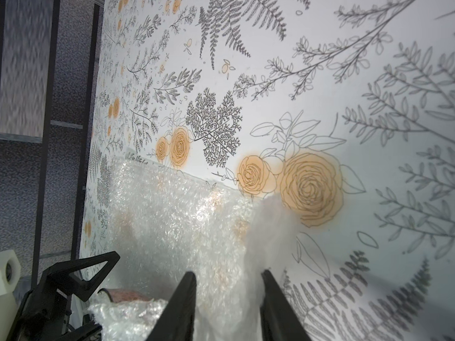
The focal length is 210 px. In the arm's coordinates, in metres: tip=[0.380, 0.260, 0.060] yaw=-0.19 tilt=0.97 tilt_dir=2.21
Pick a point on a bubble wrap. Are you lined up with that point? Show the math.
Bubble wrap: pixel (183, 223)
Where the gripper would land if it went straight down: (282, 260)
Offset right in the image ≈ -0.111 m
Offset up in the image ≈ 0.009 m
Image right, in the arm's axes = (cos(yaw), sin(yaw)) = (cos(-0.19), sin(-0.19)) = (0.982, -0.189)
Image up, in the arm's axes = (-sin(yaw), cos(yaw)) = (0.189, 0.982)
Move = offset right × image right + offset up × image up = -0.111 × (0.982, -0.189) + 0.009 × (0.189, 0.982) = (-0.107, 0.030) m
New position = tip + move = (0.380, 0.260) + (-0.107, 0.030) = (0.273, 0.290) m
Length of the move = √((-0.107)² + 0.030²) = 0.111 m
Lined up (within 0.02 m)? 0.111 ≥ 0.02, so no
